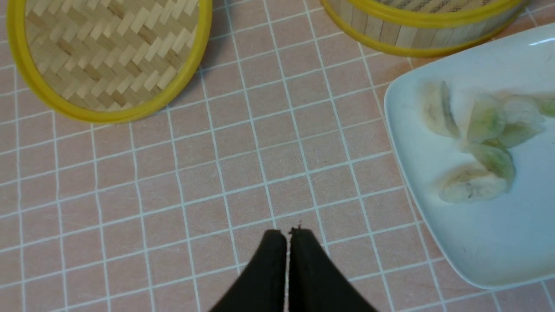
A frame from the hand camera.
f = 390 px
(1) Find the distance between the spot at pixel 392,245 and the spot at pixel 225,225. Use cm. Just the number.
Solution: 17.5
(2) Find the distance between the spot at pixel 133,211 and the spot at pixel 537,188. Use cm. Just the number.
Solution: 42.3
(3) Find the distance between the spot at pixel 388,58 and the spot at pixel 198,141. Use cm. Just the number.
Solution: 24.0
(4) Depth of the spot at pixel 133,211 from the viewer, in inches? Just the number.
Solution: 17.3
